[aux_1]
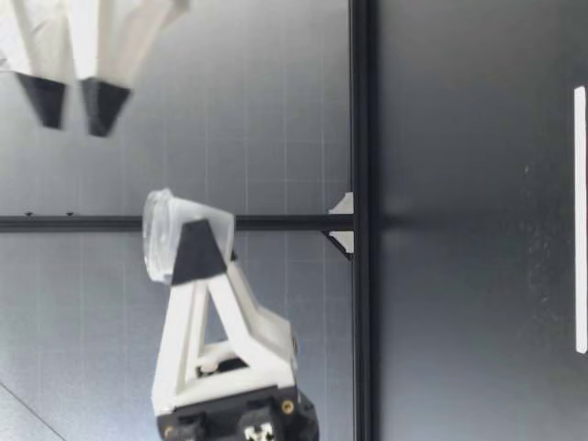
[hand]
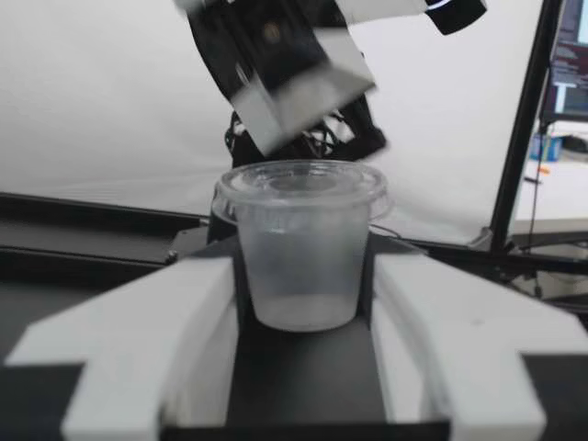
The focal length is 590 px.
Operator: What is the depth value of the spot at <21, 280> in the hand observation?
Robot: I'd say 54.6 cm.
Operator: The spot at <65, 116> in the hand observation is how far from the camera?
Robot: 80.8 cm or so.
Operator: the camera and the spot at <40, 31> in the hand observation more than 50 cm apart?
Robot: yep
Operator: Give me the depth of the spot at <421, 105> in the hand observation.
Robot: Roughly 78.7 cm from the viewpoint.
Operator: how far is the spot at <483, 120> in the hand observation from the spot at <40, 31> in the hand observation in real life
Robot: Estimated: 59.2 cm.
